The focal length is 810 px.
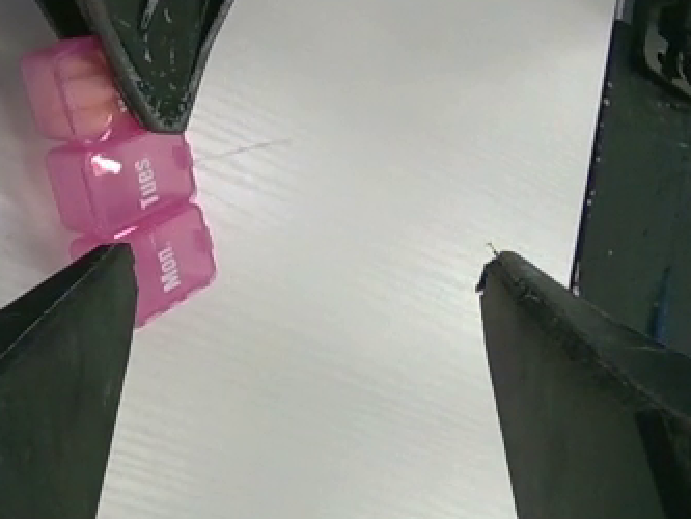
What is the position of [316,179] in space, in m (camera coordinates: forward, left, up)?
(0.313, 0.011, 0.031)

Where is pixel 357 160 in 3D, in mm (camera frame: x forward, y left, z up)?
(325, -5, 40)

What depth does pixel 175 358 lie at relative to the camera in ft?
0.906

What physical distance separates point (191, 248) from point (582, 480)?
0.562ft

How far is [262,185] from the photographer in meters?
0.298

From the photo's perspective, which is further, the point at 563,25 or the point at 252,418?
the point at 563,25

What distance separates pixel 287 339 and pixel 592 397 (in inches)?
8.38

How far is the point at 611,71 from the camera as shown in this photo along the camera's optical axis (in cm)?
41.9

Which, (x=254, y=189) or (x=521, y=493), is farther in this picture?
(x=254, y=189)

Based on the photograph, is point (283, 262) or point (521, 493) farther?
point (283, 262)

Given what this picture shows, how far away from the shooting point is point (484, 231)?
1.191 feet

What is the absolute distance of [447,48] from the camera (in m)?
0.355

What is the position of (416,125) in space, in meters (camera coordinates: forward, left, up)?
(0.343, -0.030, 0.057)

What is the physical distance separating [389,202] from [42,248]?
14.0cm

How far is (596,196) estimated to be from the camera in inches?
16.00

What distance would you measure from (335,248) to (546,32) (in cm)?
16.8

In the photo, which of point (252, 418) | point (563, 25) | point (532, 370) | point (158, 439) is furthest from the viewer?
point (563, 25)

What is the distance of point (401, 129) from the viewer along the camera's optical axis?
1.109 feet

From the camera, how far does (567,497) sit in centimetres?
10.7

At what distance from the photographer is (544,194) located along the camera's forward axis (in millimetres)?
386

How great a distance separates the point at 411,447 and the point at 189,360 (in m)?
0.104

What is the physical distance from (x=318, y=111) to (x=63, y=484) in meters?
0.223

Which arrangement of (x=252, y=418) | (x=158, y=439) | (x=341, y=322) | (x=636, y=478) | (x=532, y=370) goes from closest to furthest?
(x=636, y=478), (x=532, y=370), (x=158, y=439), (x=252, y=418), (x=341, y=322)
